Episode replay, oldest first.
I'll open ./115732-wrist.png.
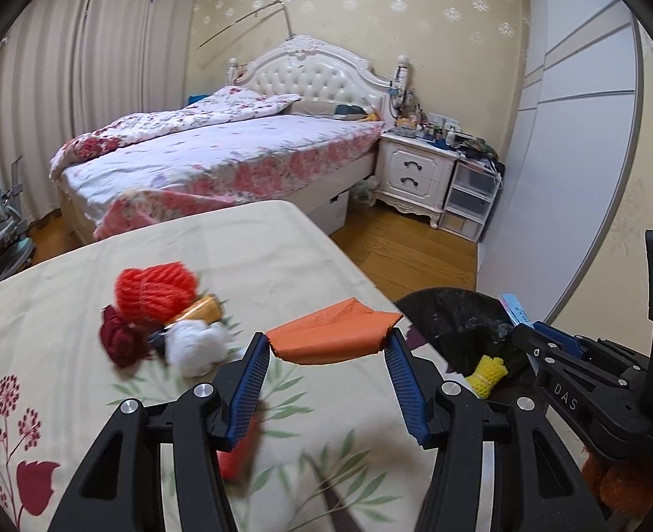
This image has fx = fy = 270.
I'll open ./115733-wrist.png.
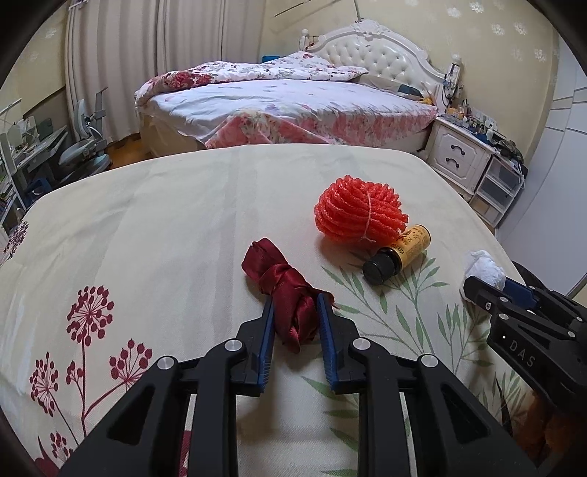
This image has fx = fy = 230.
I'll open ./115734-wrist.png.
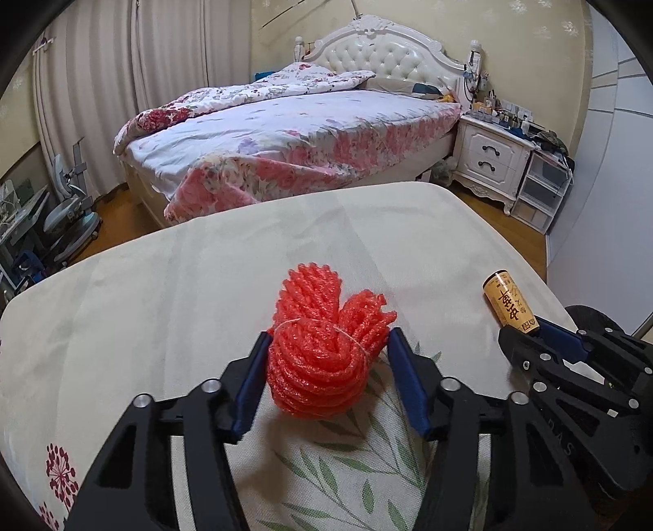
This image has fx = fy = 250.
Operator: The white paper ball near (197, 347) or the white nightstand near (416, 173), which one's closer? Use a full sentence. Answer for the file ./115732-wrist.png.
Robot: Comparing the white nightstand near (416, 173) and the white paper ball near (197, 347), the smaller distance from the camera belongs to the white paper ball.
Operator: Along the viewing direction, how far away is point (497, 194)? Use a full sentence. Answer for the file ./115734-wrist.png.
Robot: The distance between the camera and point (497, 194) comes out to 138.3 cm.
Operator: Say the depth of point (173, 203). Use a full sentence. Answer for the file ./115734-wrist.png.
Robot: The distance between the camera and point (173, 203) comes out to 31.7 cm.
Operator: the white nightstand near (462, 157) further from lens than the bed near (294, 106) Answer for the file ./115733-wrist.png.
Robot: Yes.
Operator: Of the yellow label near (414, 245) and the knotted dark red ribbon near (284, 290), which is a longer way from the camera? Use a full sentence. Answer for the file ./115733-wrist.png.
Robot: Comparing how far the yellow label near (414, 245) and the knotted dark red ribbon near (284, 290) are from the camera, the farther is the yellow label.
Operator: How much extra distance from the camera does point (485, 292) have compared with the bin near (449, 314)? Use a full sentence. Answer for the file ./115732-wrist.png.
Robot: The front-to-back separation from the bin near (449, 314) back to point (485, 292) is 68.4 cm.
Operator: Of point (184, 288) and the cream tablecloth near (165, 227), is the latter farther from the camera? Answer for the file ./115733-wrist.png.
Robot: Yes.
